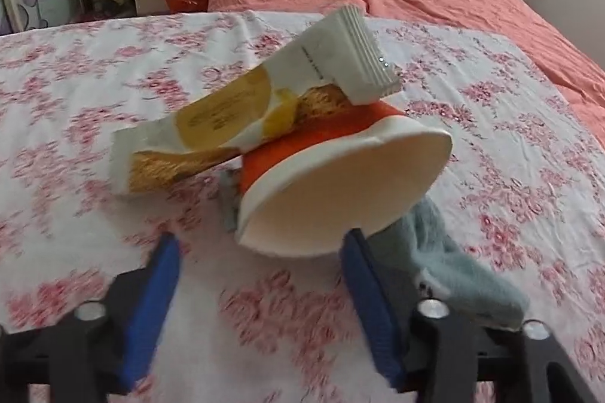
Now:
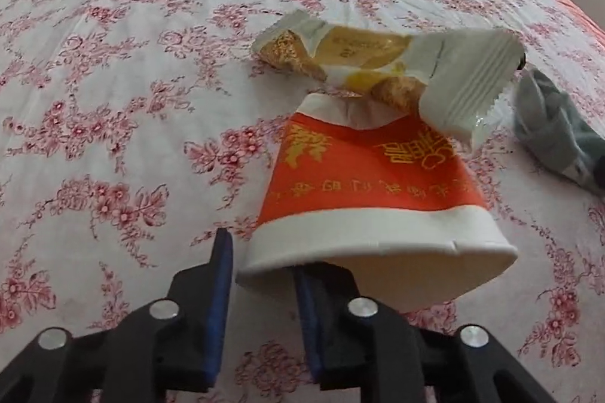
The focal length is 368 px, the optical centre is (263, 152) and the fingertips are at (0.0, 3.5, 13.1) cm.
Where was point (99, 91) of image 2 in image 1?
out of view
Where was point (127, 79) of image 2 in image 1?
out of view
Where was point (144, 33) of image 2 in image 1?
[7, 148]
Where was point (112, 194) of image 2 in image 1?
out of view
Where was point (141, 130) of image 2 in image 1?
out of view
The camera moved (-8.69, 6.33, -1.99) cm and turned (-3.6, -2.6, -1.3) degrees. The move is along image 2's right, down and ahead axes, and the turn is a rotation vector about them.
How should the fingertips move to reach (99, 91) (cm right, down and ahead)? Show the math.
Same point in image 1: out of view, so can't triangulate
Depth by eye: about 19.9 cm
Right of the camera: about -9.6 cm
Down from the camera: about -3.6 cm
Offset = (right, down, depth) - fingertips = (-9.6, -3.6, 19.9) - (0.0, 3.5, 13.1) = (-9.6, -7.1, 6.8) cm
Is that point where the fingertips would close? no
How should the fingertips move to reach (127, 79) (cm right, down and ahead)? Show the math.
Same point in image 1: out of view, so can't triangulate
Depth by eye: about 20.5 cm
Right of the camera: about -8.0 cm
Down from the camera: about -4.3 cm
Offset = (right, down, depth) - fingertips = (-8.0, -4.3, 20.5) - (0.0, 3.5, 13.1) = (-8.0, -7.8, 7.4) cm
Is that point where the fingertips would close? no
